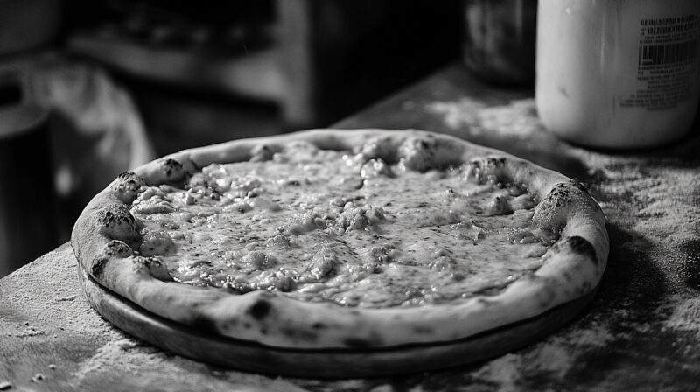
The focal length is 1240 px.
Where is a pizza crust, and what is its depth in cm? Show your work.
Location: (329, 318)
Edge pixels: (80, 256), (605, 248)
Apparent span = √((605 - 80)² + (256 - 248)²) = 525 px
Physical span ≈ 29.8 cm
Distance from the camera = focal length · physical span / apparent span = 1240 · 29.8 / 525 = 70.4 cm
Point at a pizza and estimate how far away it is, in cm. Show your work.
Location: (342, 239)
Edge pixels: (71, 239), (605, 239)
Apparent span = 605 - 71 = 534 px
Physical span ≈ 32.4 cm
Distance from the camera = focal length · physical span / apparent span = 1240 · 32.4 / 534 = 75.2 cm
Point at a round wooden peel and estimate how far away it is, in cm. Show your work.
Location: (323, 359)
Edge pixels: (92, 306), (568, 320)
Apparent span = √((568 - 92)² + (320 - 306)²) = 476 px
Physical span ≈ 25.9 cm
Distance from the camera = focal length · physical span / apparent span = 1240 · 25.9 / 476 = 67.5 cm
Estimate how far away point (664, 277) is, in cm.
75.4
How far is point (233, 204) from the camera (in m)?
0.807
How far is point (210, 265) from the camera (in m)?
0.730
